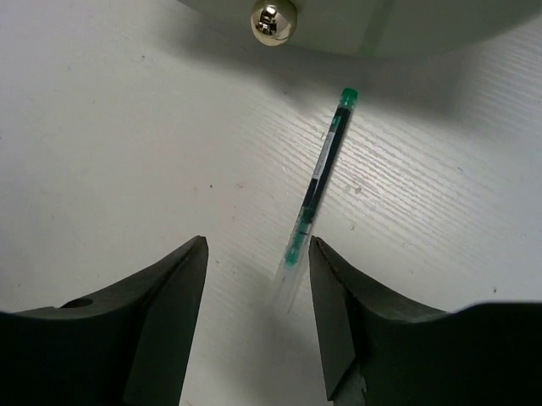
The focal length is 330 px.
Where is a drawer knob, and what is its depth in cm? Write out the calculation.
Position in the image: (273, 19)
Edges: (251, 23), (295, 23)
Span in the image = 295 − 251 = 44 px
Real span ≈ 2.1 cm
Depth = focal length × real span ÷ span in the image = 330 × 2.1 ÷ 44 = 15.8 cm
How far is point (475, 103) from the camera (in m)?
0.185
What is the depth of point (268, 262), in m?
0.211
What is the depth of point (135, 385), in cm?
7.4
